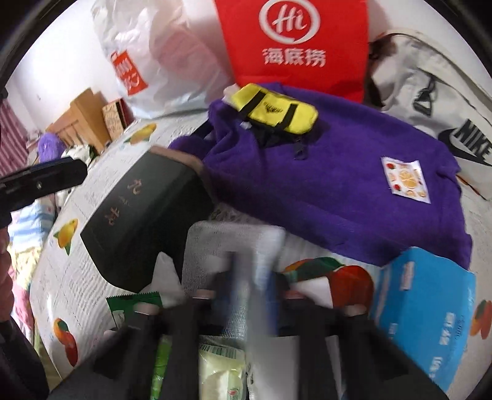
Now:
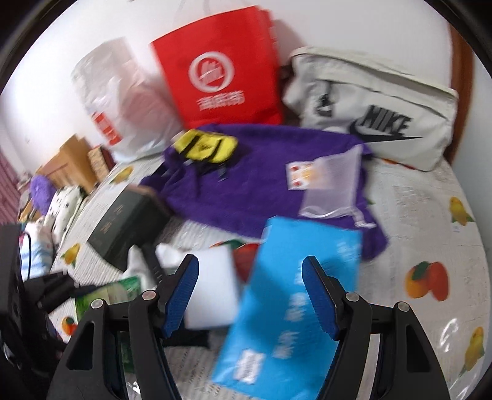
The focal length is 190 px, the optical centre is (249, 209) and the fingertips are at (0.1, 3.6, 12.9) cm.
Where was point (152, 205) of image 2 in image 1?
[198, 182]
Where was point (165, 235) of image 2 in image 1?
[210, 233]
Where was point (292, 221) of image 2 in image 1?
[438, 260]
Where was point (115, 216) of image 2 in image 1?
[130, 196]
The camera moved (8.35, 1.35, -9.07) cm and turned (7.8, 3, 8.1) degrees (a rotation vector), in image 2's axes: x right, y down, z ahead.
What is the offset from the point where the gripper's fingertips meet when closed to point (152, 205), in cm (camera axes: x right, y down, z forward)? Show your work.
Same point in image 1: (198, 182)
Lens distortion: too large to triangulate
Depth ≈ 23.8 cm
Right of the camera ≈ -13.6 cm
Down from the camera ≈ -0.5 cm
From the fingertips = (right, down, depth) - fingertips = (-13.6, -0.5, 23.8) - (0.1, 3.6, 12.9) = (-13.7, -4.1, 10.9) cm
Is that point where the fingertips would close? no
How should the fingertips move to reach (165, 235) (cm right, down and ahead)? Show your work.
Same point in image 1: (210, 233)
Lens distortion: too large to triangulate
Depth ≈ 26.1 cm
Right of the camera ≈ -12.6 cm
Down from the camera ≈ 3.9 cm
From the fingertips = (right, down, depth) - fingertips = (-12.6, 3.9, 26.1) - (0.1, 3.6, 12.9) = (-12.7, 0.3, 13.2) cm
Is that point where the fingertips would close? no
